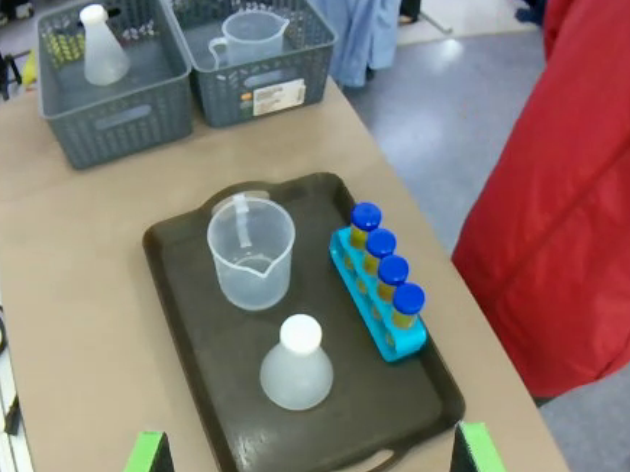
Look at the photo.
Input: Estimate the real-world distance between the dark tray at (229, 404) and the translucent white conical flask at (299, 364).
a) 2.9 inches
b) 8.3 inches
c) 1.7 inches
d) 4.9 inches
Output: d)
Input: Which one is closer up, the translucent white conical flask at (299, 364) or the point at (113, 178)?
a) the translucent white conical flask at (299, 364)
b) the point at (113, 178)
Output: a)
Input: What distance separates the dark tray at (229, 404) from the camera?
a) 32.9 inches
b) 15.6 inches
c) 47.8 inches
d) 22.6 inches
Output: d)
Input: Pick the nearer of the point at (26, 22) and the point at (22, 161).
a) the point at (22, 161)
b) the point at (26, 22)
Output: a)
